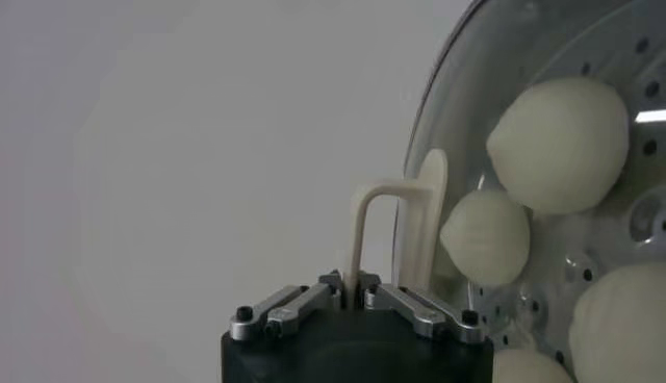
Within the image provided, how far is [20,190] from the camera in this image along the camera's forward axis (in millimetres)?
537

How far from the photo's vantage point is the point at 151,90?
0.531m

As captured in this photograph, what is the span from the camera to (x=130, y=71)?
1.720ft

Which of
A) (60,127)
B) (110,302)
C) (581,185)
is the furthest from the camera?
(110,302)

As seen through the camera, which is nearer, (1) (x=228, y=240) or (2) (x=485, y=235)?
(2) (x=485, y=235)

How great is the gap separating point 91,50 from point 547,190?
627 mm

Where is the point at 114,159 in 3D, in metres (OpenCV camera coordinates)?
(-0.350, -0.053, 0.541)

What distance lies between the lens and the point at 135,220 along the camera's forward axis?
55.7cm

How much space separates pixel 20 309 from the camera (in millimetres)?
564

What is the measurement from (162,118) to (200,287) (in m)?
0.286

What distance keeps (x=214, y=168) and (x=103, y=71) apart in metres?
0.220

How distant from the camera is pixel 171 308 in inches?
22.97

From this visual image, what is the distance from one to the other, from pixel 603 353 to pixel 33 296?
751 mm

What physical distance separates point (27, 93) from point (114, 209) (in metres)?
0.213

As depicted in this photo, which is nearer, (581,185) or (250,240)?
(581,185)

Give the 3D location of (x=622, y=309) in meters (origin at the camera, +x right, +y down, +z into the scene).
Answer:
(0.110, 0.044, 0.130)

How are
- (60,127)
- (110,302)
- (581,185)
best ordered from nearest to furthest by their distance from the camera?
(581,185) < (60,127) < (110,302)

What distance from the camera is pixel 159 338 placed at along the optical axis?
0.589 metres

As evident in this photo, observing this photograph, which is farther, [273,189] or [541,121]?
[273,189]

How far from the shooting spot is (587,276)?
19.7cm

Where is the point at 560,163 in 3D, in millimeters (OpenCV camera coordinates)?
(119, -15, 179)

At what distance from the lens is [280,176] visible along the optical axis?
0.566m

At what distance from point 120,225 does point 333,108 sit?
1.304 ft
